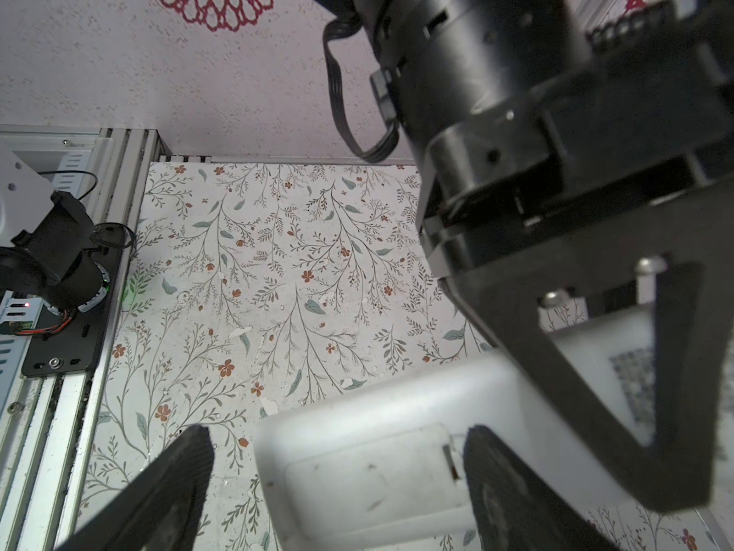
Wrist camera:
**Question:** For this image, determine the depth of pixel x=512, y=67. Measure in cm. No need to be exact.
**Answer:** 8 centimeters

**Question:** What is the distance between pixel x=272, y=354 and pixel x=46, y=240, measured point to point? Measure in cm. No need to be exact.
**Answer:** 25 centimeters

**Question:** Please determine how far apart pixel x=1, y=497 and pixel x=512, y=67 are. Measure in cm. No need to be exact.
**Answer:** 49 centimeters

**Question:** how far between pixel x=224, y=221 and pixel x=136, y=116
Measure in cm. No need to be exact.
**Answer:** 26 centimeters

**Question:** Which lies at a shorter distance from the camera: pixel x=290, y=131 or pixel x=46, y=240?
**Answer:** Pixel x=46, y=240

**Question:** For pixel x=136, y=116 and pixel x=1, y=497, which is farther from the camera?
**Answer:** Pixel x=136, y=116

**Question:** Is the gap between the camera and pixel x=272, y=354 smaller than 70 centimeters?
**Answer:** Yep

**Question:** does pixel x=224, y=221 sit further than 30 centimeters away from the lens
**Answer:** Yep

